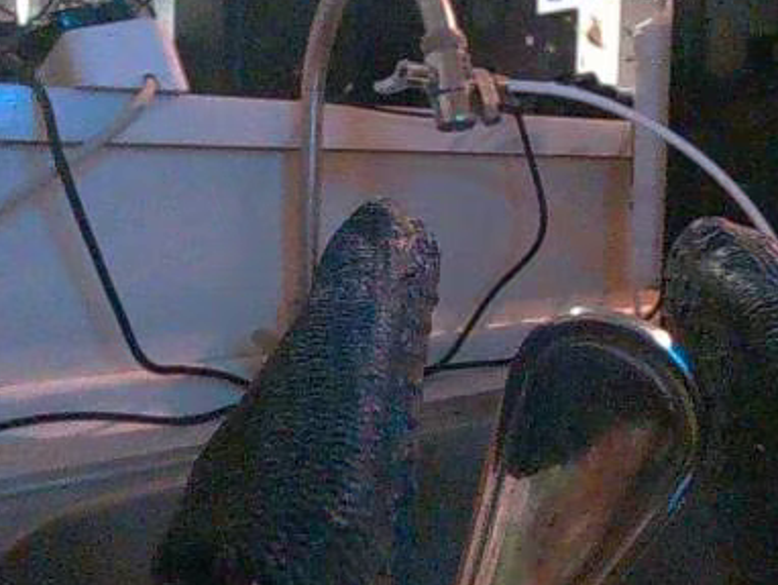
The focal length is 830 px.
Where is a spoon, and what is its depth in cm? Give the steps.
Position in the image: (565, 494)
Opposite edges: (478, 489), (643, 535)
Span in pixels = √((643 - 478)² + (535 - 489)²) = 171 px
True span ≈ 2.0 cm
Depth = focal length × true span / span in pixels = 830 × 2.0 / 171 = 9.7 cm
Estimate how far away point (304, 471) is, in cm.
6.1
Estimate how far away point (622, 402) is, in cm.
8.9
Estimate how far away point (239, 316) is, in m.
0.590
